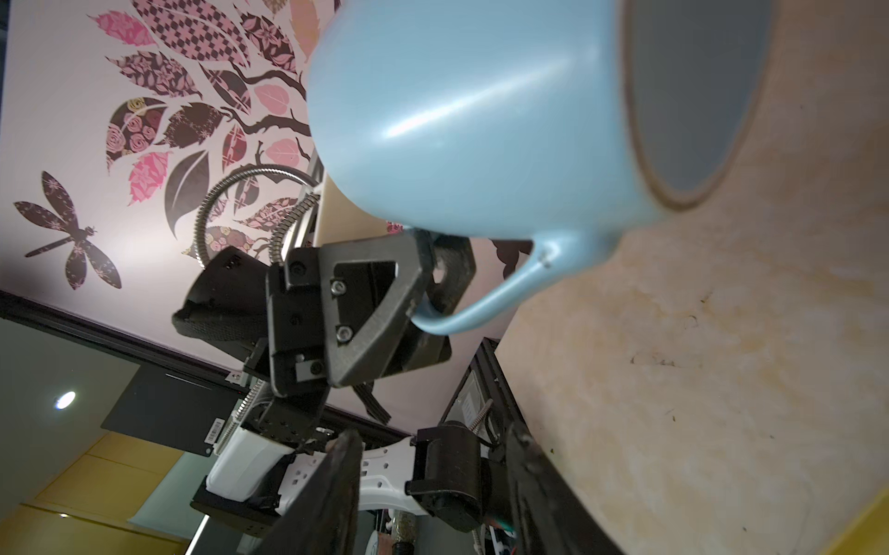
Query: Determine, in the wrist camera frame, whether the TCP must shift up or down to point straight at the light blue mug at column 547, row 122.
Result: up
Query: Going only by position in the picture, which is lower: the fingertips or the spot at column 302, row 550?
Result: the spot at column 302, row 550
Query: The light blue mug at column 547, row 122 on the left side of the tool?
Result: no
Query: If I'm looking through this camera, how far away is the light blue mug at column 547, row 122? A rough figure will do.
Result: 49 millimetres
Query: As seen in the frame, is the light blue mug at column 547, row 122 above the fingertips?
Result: yes
